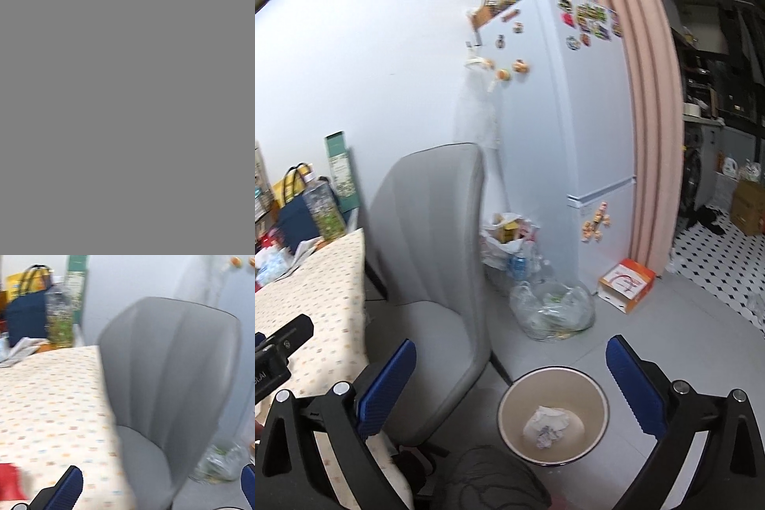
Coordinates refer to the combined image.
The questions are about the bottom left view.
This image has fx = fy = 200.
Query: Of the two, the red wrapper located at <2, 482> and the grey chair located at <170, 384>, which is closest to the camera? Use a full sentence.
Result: Of the red wrapper located at <2, 482> and the grey chair located at <170, 384>, the one in front from the camera's view is the red wrapper.
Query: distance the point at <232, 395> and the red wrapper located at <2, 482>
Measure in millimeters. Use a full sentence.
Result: A string stretched from the point at <232, 395> to the red wrapper located at <2, 482> would measure 1082 mm.
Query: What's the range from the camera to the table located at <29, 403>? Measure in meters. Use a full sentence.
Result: In camera coordinates, the table located at <29, 403> has a depth of 0.359 m.
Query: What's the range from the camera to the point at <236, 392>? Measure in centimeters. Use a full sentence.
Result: The depth of the point at <236, 392> is 96.0 cm.
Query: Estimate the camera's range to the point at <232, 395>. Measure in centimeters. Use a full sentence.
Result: Along the camera's viewing axis, the point at <232, 395> is 99.0 cm out.
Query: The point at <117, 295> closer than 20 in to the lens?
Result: nope
